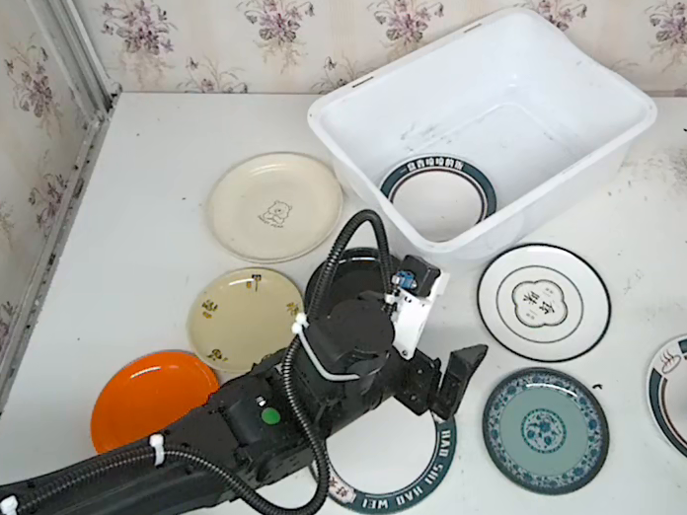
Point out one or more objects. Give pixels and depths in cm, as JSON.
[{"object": "aluminium frame post", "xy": [105, 90], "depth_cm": 124.1}, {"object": "blue floral small plate", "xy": [545, 432], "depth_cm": 86.4}]
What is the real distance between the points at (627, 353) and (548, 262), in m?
0.158
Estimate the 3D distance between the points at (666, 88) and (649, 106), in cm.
28.3
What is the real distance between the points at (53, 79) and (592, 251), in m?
0.879
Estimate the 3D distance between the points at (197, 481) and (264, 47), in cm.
83.2
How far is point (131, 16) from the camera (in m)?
1.175
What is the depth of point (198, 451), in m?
0.526
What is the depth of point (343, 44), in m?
1.216
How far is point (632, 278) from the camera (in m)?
1.015
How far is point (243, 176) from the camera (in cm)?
110.8
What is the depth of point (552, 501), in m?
0.813
